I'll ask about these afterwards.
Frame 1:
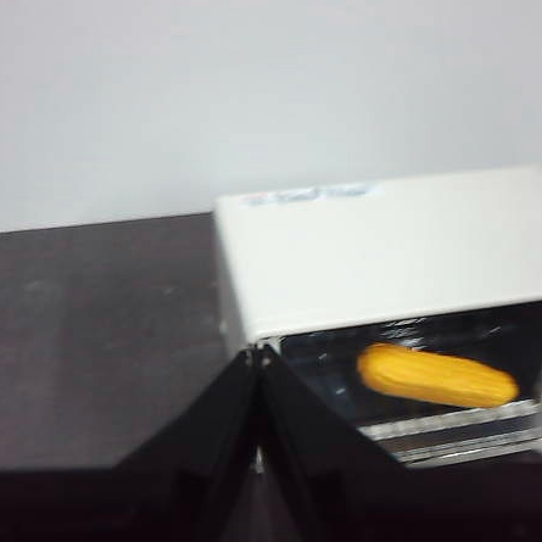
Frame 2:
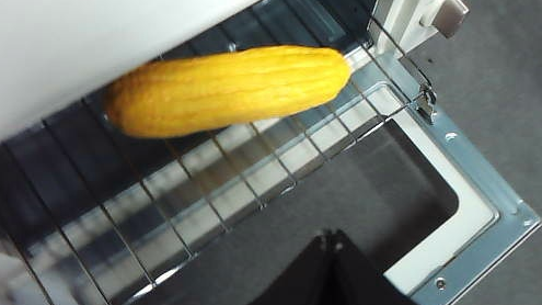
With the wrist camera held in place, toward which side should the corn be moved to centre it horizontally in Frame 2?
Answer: right
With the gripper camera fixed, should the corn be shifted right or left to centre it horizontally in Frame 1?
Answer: left
